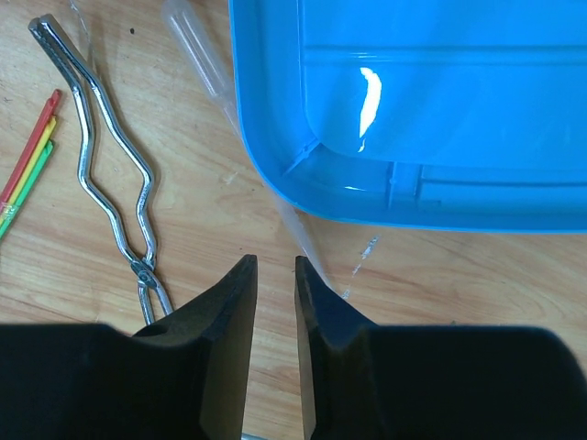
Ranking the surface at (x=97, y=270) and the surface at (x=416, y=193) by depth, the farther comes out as the surface at (x=97, y=270).
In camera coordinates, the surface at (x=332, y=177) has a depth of 0.155 m.
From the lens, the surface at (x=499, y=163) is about 0.146 m away.
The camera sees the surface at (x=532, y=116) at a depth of 0.138 m.
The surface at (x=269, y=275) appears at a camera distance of 0.189 m.
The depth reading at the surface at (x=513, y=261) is 0.179 m.
